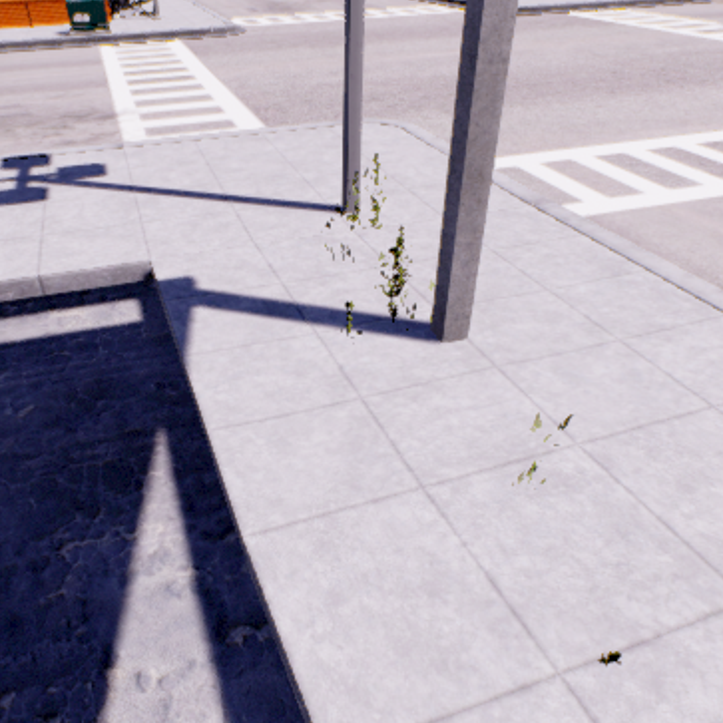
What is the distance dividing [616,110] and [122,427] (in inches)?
512

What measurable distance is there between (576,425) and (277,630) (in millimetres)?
2790

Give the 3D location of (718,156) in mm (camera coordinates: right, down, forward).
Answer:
(5964, -3388, 11793)

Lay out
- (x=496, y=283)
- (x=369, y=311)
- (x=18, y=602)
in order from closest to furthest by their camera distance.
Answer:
(x=18, y=602)
(x=369, y=311)
(x=496, y=283)

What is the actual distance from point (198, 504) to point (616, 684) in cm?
328

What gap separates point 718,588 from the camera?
3.70m

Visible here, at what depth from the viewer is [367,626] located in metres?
3.37

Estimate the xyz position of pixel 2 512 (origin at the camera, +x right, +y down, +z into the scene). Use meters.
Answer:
(-2.95, 1.25, 4.89)

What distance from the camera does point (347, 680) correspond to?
3.10 m

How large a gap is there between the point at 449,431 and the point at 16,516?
11.6ft

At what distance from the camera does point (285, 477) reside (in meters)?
4.34

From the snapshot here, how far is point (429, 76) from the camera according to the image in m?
18.0

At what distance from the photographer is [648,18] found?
2734 cm

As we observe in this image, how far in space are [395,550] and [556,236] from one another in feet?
17.7

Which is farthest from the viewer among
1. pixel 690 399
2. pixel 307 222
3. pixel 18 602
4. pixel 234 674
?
pixel 307 222

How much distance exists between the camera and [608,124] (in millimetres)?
13630

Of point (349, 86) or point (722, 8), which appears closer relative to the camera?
point (349, 86)

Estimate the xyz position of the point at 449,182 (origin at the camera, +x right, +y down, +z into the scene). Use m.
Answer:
(0.67, -1.40, 5.33)

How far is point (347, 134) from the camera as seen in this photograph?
8.15m

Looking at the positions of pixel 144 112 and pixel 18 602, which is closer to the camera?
pixel 18 602

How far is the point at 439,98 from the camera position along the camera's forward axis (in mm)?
15727

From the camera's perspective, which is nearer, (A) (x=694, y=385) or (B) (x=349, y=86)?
(A) (x=694, y=385)

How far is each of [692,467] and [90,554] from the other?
4415mm
